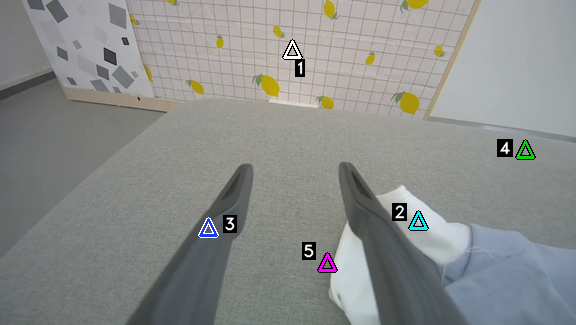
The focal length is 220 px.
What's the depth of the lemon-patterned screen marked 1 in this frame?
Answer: The estimated depth of the lemon-patterned screen marked 1 from the camera is 0.844 m.
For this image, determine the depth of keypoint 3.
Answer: The distance from the camera to keypoint 3 is 0.071 m.
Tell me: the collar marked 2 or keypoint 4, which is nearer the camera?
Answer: In this photo, of the collar marked 2 and keypoint 4, the one closer to the camera is the collar marked 2.
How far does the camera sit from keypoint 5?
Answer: Keypoint 5 sits 0.196 m from the camera.
